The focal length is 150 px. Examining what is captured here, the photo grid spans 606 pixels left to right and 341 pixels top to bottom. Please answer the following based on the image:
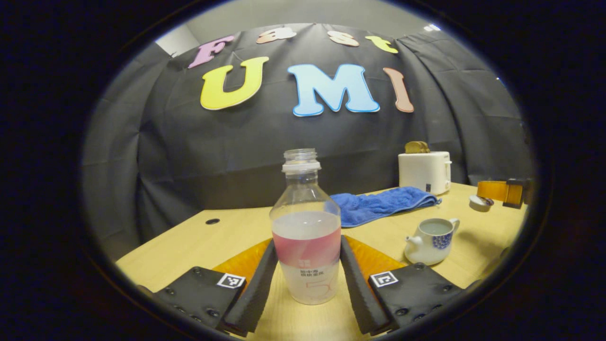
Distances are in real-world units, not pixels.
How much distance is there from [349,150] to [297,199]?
545mm

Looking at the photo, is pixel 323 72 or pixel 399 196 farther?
pixel 323 72

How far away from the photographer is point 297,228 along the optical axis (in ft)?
0.350

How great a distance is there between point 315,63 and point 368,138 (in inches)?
19.67

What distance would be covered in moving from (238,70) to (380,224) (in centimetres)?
95.2

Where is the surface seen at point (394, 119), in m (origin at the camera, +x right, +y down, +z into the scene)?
(0.442, -0.299, 0.603)

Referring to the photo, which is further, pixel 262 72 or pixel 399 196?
pixel 262 72

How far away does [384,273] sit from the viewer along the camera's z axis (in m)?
0.062

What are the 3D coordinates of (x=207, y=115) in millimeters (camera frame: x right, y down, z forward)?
(-465, -314, 570)

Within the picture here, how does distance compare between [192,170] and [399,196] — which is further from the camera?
[192,170]

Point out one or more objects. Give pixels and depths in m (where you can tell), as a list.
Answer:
- desk (199, 241): 0.325 m
- water bottle (306, 227)
- teapot (431, 240)

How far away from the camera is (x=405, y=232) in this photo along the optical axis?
10.46 inches

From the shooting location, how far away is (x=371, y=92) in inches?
23.10

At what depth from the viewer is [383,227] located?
31.9 cm

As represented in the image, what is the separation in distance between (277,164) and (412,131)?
0.699 meters

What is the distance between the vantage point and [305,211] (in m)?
0.112

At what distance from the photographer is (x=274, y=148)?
59.8 cm

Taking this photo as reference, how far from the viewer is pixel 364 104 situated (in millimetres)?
589
